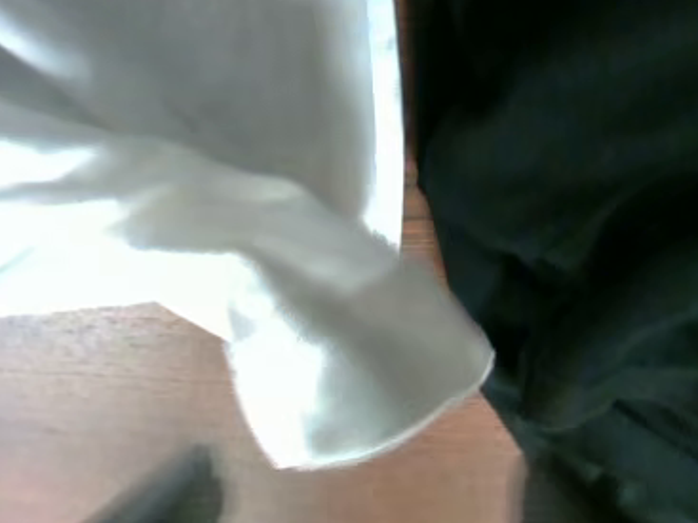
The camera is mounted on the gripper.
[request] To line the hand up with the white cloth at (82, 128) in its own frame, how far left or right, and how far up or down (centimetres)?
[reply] 8.0 cm left, 3.1 cm up
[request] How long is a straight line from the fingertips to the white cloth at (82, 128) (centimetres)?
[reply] around 13.1 cm
